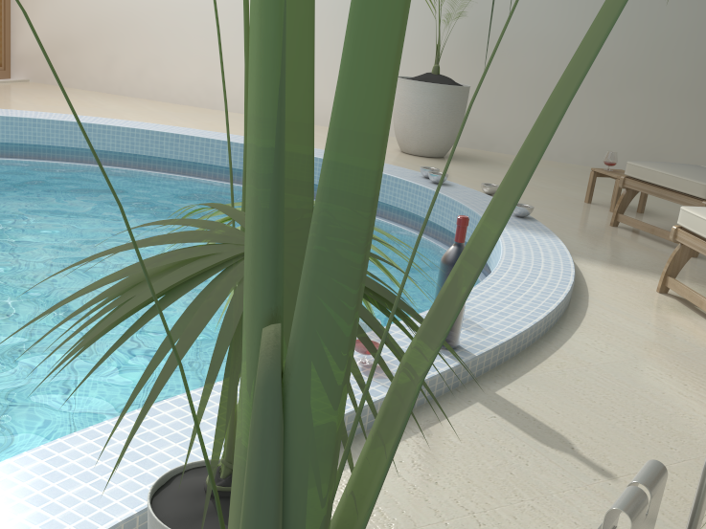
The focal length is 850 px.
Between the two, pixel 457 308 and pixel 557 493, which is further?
pixel 557 493

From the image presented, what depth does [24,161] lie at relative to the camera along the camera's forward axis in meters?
6.54

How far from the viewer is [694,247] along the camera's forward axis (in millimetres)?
3820

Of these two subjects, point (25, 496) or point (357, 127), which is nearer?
point (357, 127)

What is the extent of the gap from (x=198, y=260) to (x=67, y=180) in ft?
18.2

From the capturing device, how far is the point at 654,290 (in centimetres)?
411

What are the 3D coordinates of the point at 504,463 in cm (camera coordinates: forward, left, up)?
(223, -40, -53)

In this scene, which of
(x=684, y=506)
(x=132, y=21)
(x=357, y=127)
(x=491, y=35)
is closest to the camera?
(x=357, y=127)

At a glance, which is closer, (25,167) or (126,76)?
(25,167)

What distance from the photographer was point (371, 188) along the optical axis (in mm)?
253

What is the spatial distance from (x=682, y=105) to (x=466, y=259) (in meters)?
8.31

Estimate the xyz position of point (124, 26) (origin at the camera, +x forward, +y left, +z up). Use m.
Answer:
(9.07, 2.42, 2.52)

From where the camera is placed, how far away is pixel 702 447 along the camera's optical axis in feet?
8.11

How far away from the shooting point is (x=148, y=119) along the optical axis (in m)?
7.74

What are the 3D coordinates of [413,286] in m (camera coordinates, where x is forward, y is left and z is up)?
(4.58, -0.33, -0.12)

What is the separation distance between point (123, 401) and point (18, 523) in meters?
1.28

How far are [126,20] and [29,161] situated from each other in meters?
3.06

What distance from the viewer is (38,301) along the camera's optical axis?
12.1 ft

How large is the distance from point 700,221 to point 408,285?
1.51 meters

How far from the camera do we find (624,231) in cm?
539

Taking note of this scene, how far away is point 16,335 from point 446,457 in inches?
75.2

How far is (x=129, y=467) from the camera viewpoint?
1.83 m

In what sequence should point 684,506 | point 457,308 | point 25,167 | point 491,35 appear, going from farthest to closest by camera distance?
1. point 491,35
2. point 25,167
3. point 684,506
4. point 457,308
